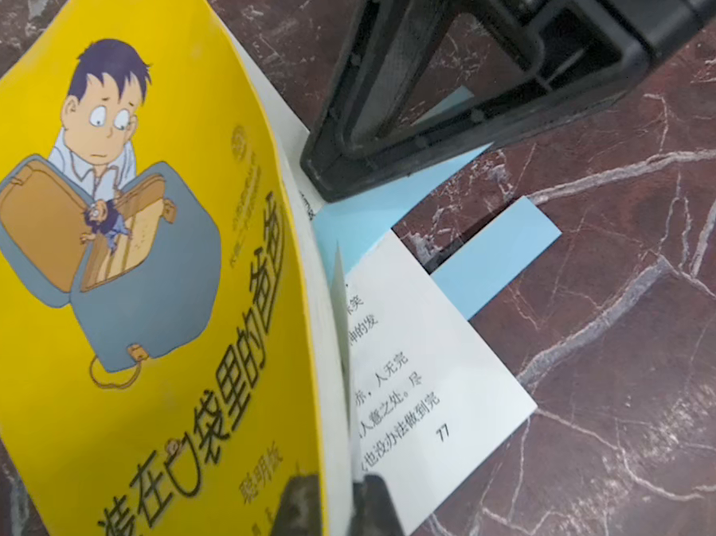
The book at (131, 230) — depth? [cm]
~18.6 cm
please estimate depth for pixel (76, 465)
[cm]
~18.4 cm
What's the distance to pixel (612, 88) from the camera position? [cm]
~10.5 cm
